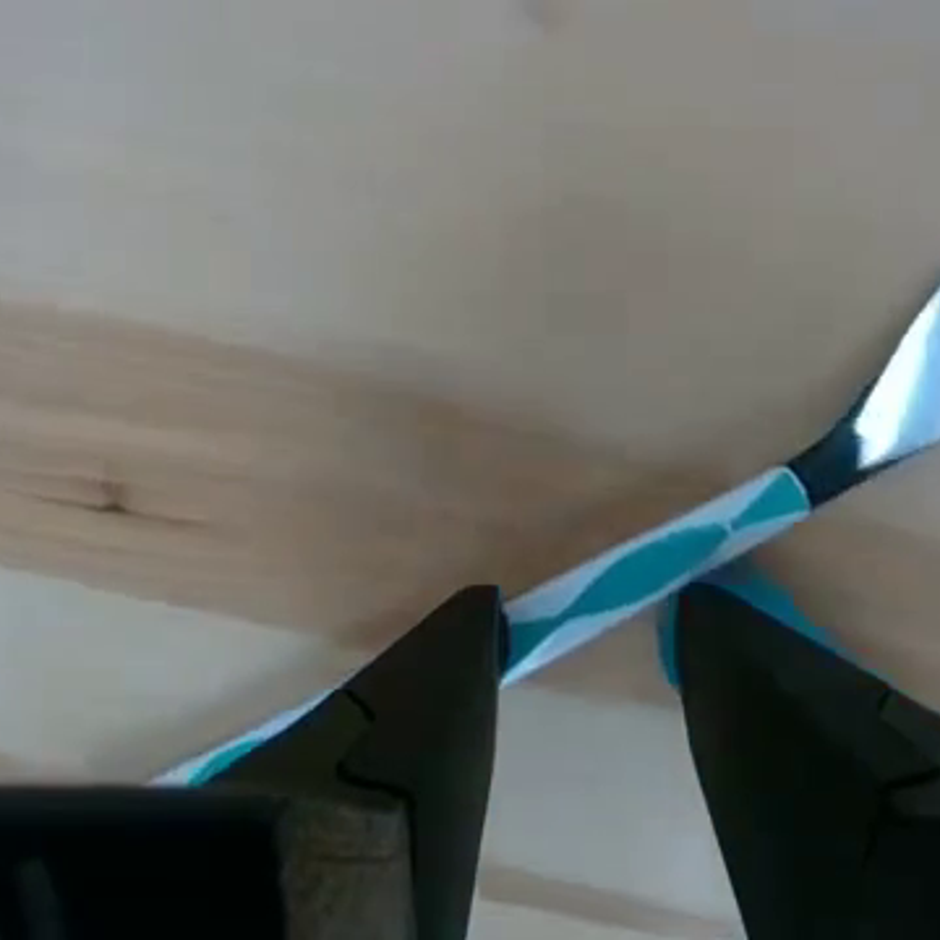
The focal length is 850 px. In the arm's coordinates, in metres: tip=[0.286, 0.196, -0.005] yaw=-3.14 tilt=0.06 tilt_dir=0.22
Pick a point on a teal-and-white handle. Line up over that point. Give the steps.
Teal-and-white handle: at (643, 570)
Going straight down, the gripper lands at: (599, 614)
Gap right in the picture ≈ 0.005 m
Gap up in the picture ≈ 0.008 m
Picture right, in the arm's axes = (cos(yaw), sin(yaw)) = (cos(-3.14), sin(-3.14)) = (-1.000, -0.002)
Picture up, in the arm's axes = (-sin(yaw), cos(yaw)) = (0.002, -1.000)
Move = gap right × picture right + gap up × picture up = 0.005 × (-1.000, -0.002) + 0.008 × (0.002, -1.000) = (-0.005, -0.008) m
New position = tip + move = (0.286, 0.196) + (-0.005, -0.008) = (0.281, 0.188) m
Length of the move = √((-0.005)² + (-0.008)²) = 0.009 m
Lined up already (within 0.02 m)? 0.009 < 0.02, so yes
